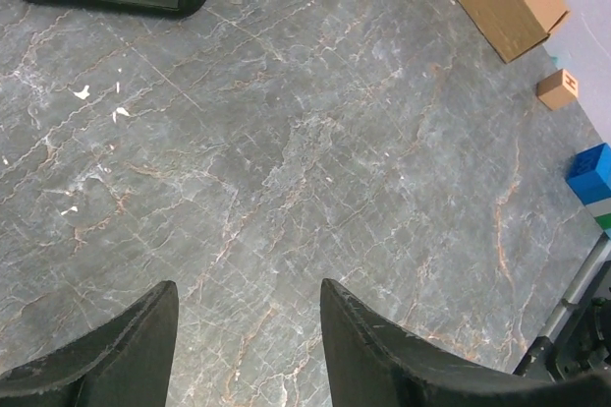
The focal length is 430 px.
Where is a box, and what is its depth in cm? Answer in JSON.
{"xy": [557, 90], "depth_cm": 50.7}
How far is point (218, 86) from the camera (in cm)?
30.8
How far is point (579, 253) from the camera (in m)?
0.465
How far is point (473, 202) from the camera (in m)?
0.404
